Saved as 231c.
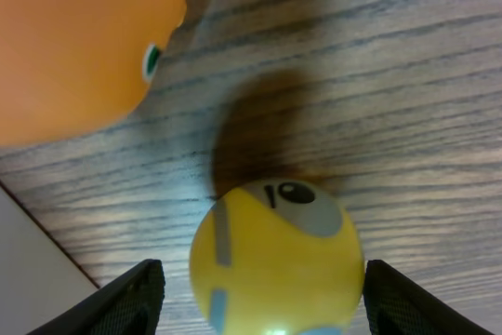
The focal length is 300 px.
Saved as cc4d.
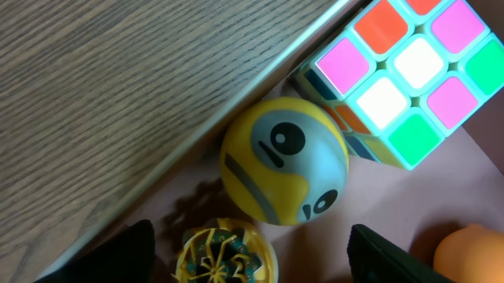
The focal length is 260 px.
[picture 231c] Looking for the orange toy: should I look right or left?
left
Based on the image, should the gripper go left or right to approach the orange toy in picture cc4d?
right
